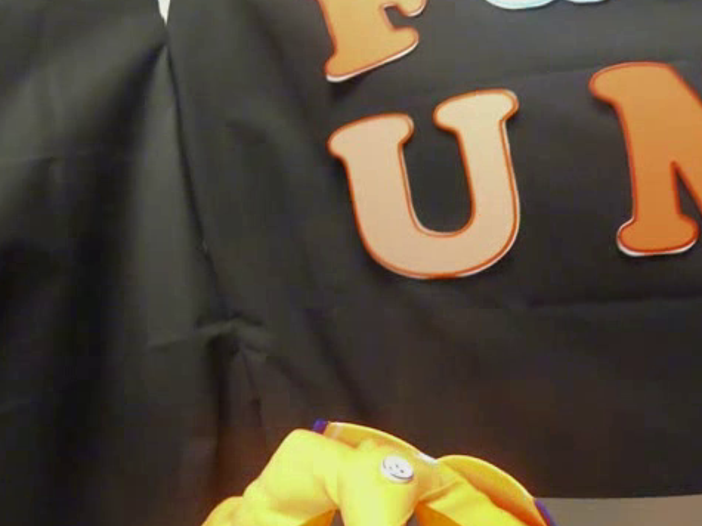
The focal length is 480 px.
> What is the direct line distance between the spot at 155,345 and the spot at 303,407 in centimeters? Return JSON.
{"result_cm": 32.5}
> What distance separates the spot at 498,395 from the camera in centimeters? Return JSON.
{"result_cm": 71.3}
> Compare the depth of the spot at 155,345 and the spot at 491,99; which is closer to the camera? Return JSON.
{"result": "spot at 491,99"}
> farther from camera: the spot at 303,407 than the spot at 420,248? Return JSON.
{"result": true}
